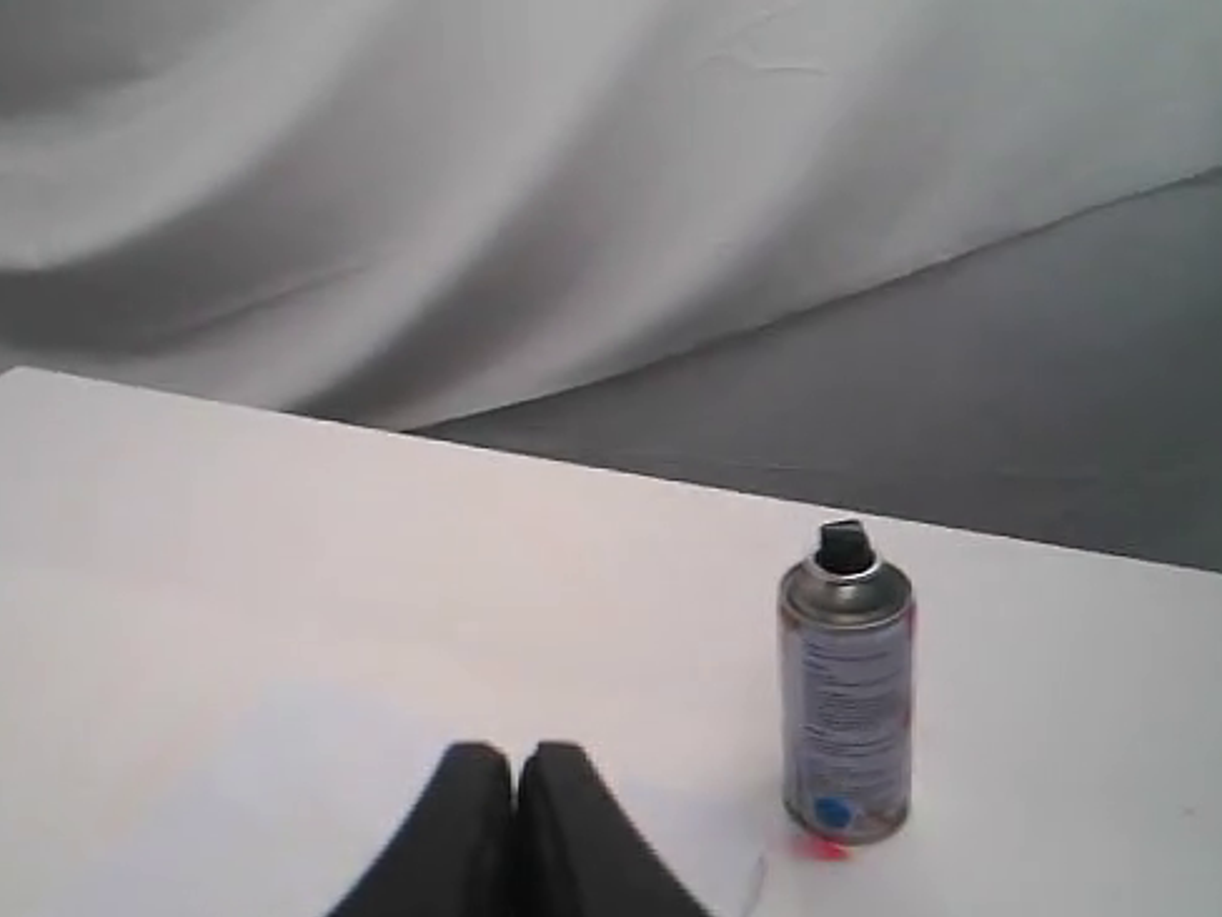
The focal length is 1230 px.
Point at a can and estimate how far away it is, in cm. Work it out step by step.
Pixel: (845, 602)
Edge pixels: (782, 681), (912, 681)
Span in pixels = 912 - 782 = 130 px
Physical span ≈ 5.6 cm
Depth = focal length * physical span / span in pixels = 1230 * 5.6 / 130 = 53.0 cm
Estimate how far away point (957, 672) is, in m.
0.689
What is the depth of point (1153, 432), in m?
1.002
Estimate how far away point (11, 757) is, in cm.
74.8
